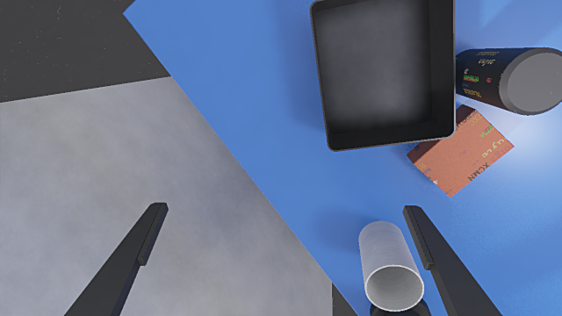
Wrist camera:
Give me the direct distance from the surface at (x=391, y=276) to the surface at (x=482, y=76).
27.6 centimeters
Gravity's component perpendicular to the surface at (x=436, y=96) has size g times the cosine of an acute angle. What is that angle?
90°
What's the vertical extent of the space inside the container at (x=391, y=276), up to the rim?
9.7 centimeters
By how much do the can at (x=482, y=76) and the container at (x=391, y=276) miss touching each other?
18.9 centimeters
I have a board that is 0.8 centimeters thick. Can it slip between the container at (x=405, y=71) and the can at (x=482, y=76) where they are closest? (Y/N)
Y
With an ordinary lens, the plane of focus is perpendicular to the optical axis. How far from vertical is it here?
70°
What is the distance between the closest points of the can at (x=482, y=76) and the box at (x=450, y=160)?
1.0 centimeters
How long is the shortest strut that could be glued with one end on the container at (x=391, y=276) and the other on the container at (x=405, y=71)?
13.3 centimeters
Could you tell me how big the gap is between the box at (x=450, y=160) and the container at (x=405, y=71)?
1.1 centimeters
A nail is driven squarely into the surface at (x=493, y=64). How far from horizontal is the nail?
0°
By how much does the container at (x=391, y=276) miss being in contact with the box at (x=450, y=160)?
8.1 centimeters
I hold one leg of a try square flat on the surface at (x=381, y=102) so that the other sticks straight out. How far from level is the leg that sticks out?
90°
